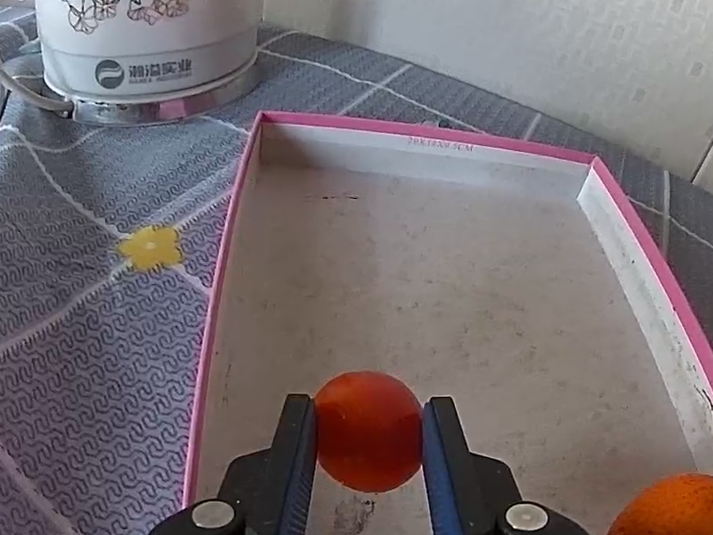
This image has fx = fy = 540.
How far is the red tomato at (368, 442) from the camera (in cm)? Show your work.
Actual size ≈ 2.9 cm
Edge pixels: (365, 370), (371, 491)
Size in the image = √((371 − 365)² + (491 − 370)²) = 121 px
Depth = focal length × actual size ÷ size in the image = 540 × 2.9 ÷ 121 = 12.9 cm
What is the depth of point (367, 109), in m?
0.336
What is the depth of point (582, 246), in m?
0.268
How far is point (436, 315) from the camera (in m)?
0.220
